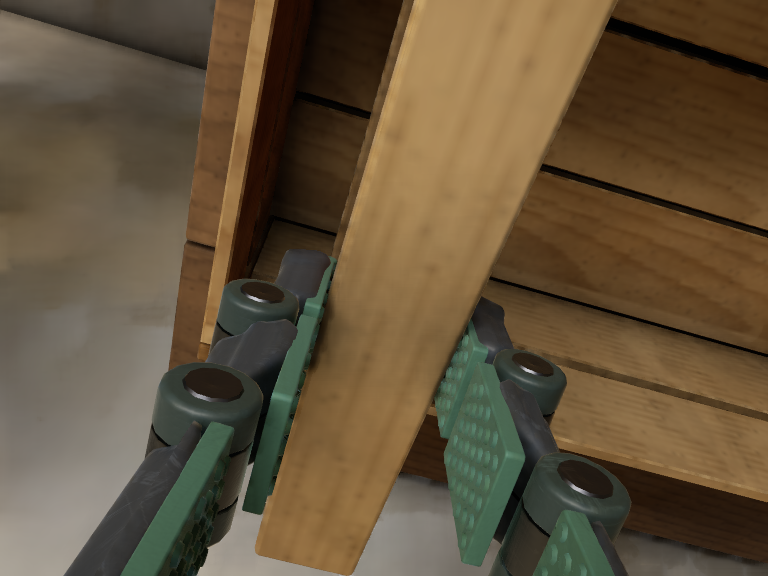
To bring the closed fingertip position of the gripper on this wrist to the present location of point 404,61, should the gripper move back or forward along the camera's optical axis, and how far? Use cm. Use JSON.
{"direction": "back", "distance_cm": 4.3}

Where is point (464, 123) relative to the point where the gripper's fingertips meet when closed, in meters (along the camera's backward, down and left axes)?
(0.037, -0.045, -0.015)

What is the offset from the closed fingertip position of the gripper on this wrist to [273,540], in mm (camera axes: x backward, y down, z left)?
(-47, 61, 33)

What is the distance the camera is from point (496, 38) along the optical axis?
123mm

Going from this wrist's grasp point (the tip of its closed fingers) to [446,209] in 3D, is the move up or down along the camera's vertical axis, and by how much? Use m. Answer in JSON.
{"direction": "up", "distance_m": 0.030}

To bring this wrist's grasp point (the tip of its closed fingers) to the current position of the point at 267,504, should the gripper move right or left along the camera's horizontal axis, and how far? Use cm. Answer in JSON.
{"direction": "left", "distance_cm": 3.4}

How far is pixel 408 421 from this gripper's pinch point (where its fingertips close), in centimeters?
2.3

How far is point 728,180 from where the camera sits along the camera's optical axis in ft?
1.186

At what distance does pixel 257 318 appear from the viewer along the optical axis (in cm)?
14.1

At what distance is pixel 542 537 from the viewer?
0.369 ft

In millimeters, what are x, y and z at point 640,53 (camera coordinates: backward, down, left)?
(-328, -107, -117)

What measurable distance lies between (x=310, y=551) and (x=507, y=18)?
165mm

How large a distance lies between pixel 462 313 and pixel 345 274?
27mm

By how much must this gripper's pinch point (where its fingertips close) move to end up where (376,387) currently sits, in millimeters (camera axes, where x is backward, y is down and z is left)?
(-5, 9, 2)

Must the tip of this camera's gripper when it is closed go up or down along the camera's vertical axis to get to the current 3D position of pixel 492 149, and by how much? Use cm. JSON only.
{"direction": "up", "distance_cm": 4.1}

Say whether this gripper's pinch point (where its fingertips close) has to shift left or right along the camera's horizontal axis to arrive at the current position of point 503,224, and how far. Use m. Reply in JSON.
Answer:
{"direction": "right", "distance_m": 0.024}

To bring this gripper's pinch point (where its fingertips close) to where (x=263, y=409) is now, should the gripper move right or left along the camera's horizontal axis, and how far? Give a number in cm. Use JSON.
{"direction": "left", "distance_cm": 2.1}

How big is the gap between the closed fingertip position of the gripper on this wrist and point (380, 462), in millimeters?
38

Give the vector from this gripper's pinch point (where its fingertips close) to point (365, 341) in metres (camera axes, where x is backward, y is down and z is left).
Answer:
(0.004, -0.002, 0.004)
